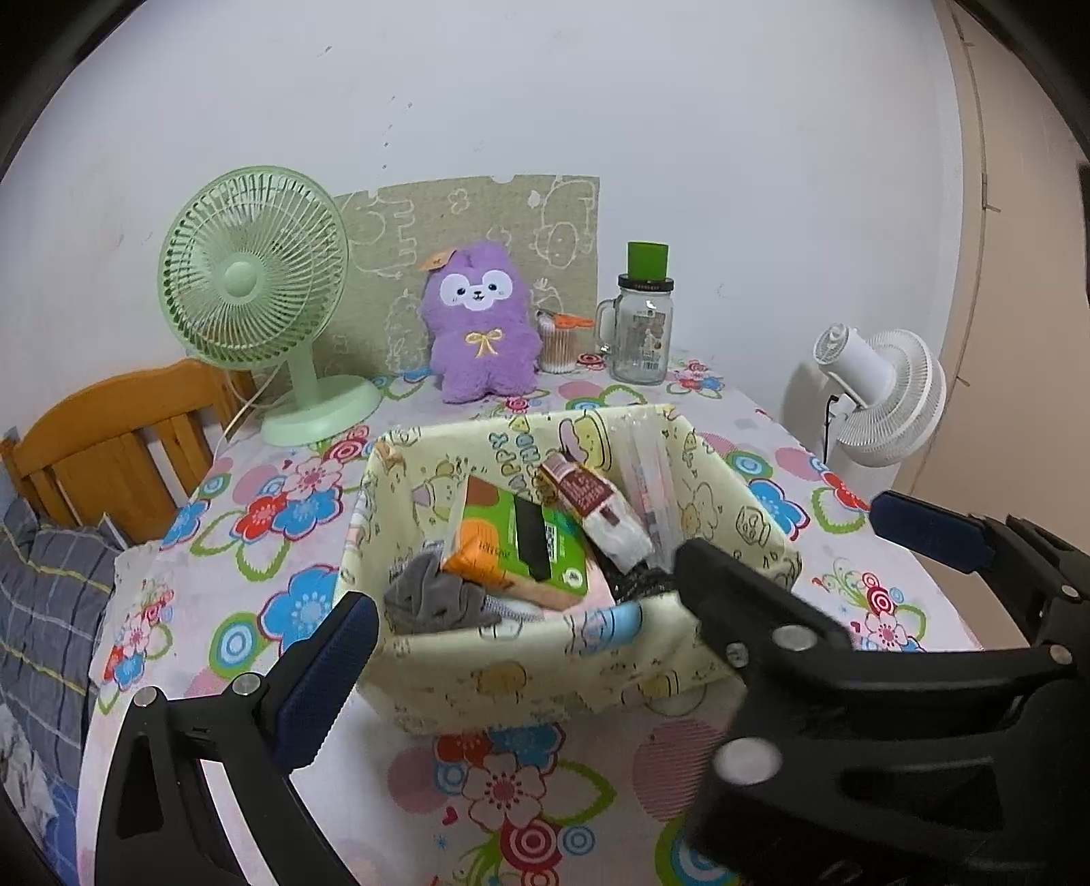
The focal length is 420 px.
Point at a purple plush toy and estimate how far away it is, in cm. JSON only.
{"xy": [477, 321], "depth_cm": 47.0}
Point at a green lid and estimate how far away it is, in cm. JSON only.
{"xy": [648, 262], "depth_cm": 45.3}
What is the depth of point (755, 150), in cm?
48.1
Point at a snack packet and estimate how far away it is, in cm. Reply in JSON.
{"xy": [593, 505], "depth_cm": 20.4}
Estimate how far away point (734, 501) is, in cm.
19.9
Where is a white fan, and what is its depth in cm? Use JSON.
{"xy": [879, 389], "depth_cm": 57.2}
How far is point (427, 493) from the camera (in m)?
0.265
